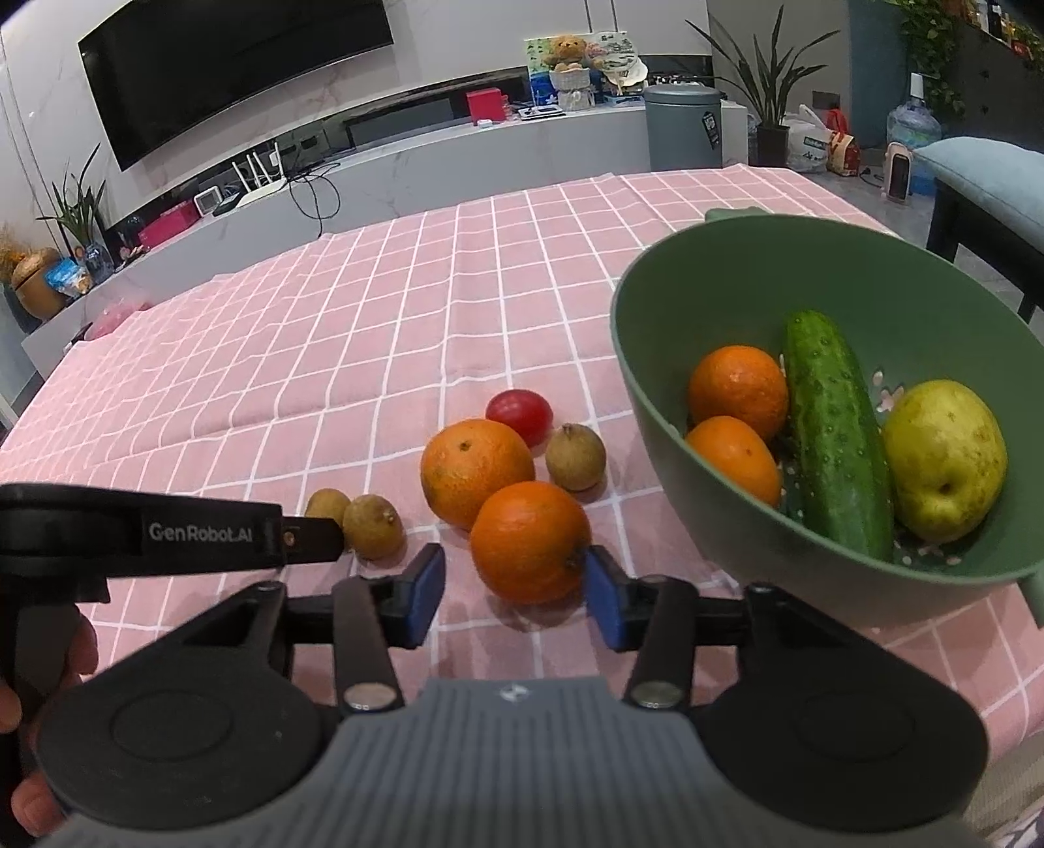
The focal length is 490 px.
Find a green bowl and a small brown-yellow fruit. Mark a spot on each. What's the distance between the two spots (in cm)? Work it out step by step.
Green bowl: at (726, 281), depth ~ 20.6 cm
Small brown-yellow fruit: at (574, 454), depth ~ 19.6 cm
Offset across the image ~ 11.0 cm
Depth offset = 20.6 - 19.6 = 1.0 cm
Straight-line distance = sqrt(offset across the image**2 + depth offset**2) = sqrt(11.0**2 + 1.0**2) = 11.0 cm
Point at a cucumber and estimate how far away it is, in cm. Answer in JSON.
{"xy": [842, 466], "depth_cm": 13.9}
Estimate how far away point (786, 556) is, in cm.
10.2
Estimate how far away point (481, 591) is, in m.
0.19
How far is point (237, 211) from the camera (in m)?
1.41
